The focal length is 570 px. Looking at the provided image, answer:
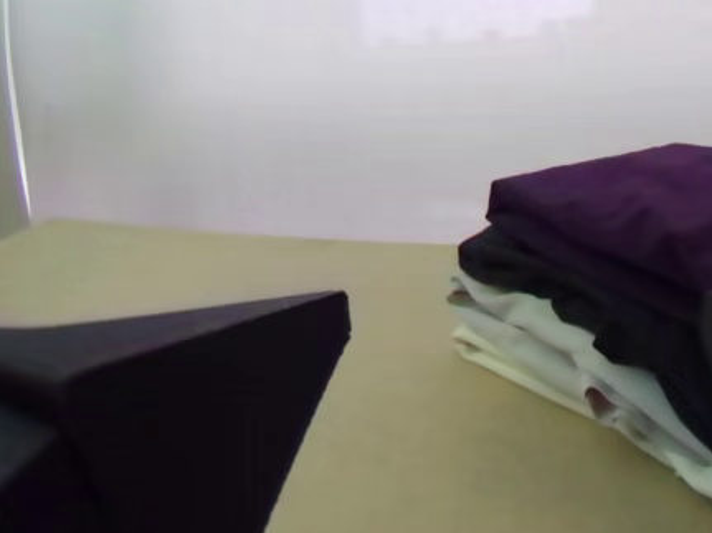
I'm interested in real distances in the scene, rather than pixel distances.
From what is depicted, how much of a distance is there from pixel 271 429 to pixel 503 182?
0.292 metres

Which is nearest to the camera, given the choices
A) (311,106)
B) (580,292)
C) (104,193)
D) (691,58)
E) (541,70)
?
(580,292)

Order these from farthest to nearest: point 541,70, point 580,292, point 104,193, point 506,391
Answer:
point 104,193, point 541,70, point 506,391, point 580,292

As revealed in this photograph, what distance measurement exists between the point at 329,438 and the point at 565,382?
5.45 inches

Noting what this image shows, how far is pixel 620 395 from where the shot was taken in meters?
0.241

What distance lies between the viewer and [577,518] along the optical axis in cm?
22.9

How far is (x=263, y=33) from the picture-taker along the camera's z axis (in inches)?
29.47

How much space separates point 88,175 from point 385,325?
33.87 inches

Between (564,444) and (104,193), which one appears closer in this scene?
(564,444)

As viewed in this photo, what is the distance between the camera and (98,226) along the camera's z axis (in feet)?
2.759

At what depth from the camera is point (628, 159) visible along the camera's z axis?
314 mm

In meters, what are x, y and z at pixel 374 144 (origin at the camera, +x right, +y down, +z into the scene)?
(0.022, -0.158, 0.729)

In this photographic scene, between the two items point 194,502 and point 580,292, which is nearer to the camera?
point 194,502

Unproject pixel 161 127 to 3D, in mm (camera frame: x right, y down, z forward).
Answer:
(-340, -213, 905)

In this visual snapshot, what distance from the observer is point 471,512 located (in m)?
0.251

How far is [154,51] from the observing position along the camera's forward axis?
2.819ft

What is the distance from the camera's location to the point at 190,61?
82.8 centimetres

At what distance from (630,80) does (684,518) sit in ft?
1.654

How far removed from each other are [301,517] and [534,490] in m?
0.115

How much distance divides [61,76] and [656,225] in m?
1.140

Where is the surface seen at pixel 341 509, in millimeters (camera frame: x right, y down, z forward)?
(-15, 121, 268)

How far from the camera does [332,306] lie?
10.6 centimetres
